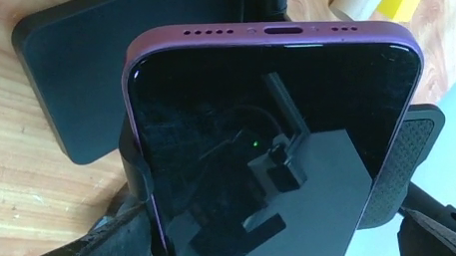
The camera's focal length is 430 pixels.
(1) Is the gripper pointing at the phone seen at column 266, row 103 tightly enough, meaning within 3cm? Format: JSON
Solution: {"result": false}
